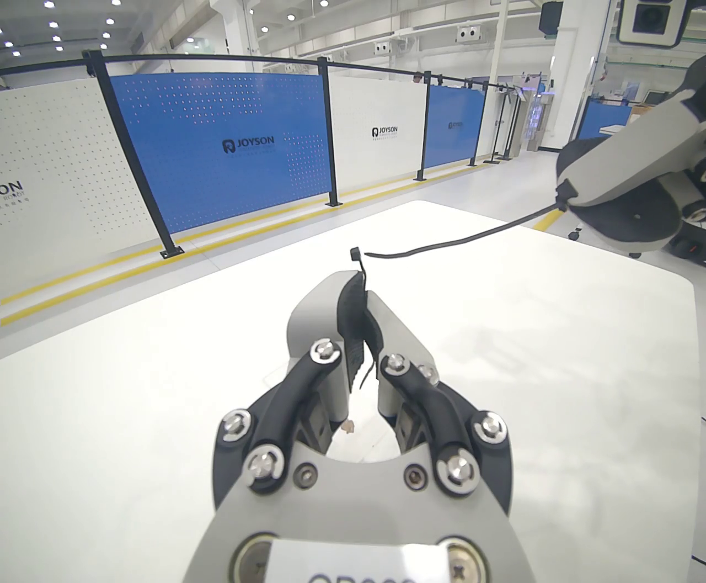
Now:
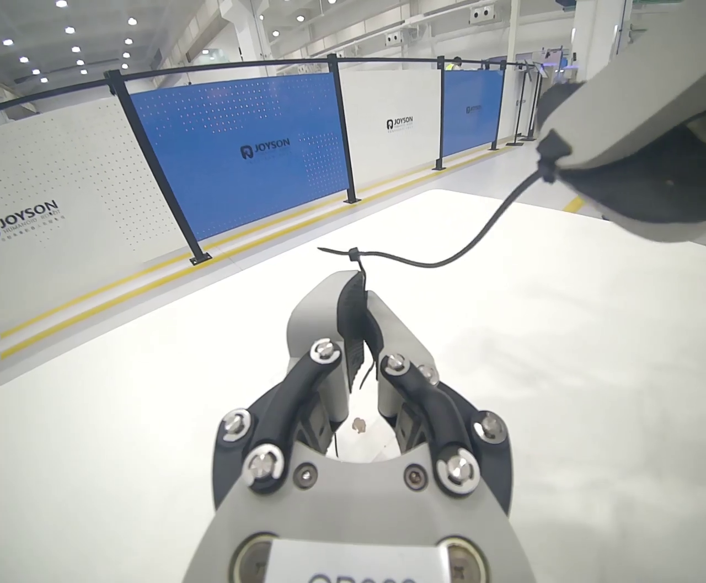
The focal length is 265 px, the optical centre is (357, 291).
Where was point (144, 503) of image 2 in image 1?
[126, 500]
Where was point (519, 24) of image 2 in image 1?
[503, 47]
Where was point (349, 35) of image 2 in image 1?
[339, 39]
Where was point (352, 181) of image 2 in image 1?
[334, 184]
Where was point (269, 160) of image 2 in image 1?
[252, 156]
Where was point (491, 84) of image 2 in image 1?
[472, 102]
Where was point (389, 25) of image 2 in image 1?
[378, 35]
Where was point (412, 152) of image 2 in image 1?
[395, 161]
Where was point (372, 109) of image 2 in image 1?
[358, 116]
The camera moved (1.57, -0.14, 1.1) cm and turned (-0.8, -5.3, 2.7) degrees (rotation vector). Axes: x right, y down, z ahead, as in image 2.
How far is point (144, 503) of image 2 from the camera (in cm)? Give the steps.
In image 1: (126, 500)
Lens distortion: too large to triangulate
Estimated depth ≈ 18.8 cm
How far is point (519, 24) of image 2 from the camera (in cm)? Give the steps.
In image 1: (503, 47)
Lens distortion: too large to triangulate
Estimated depth ≈ 367.6 cm
